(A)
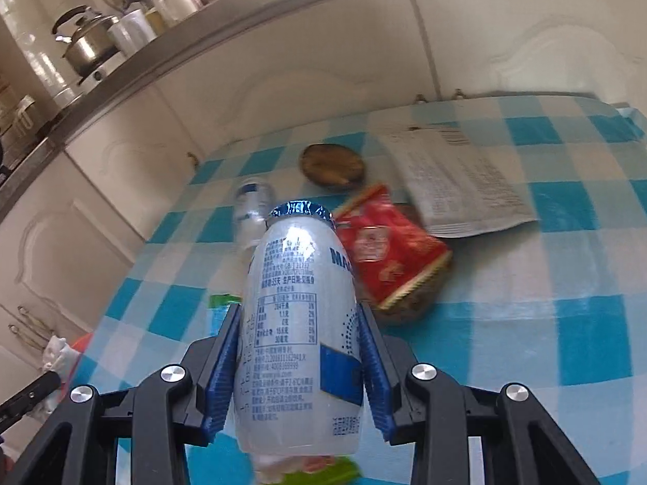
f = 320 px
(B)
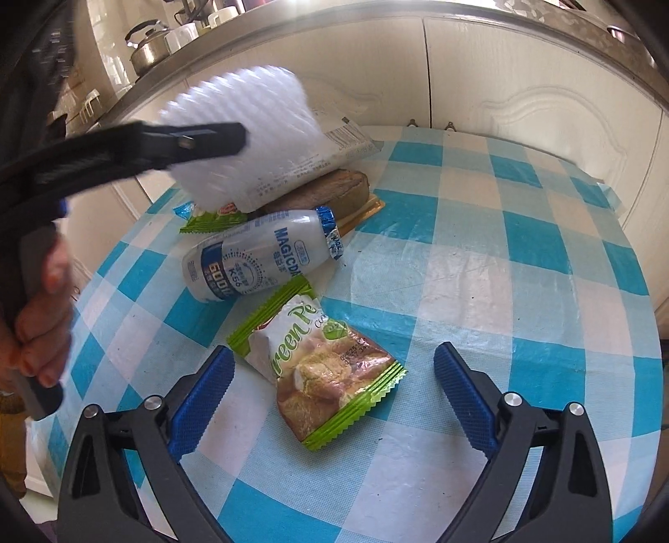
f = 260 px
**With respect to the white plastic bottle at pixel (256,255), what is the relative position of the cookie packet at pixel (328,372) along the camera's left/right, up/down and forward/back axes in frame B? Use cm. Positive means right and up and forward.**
[3.9, -5.2, -3.0]

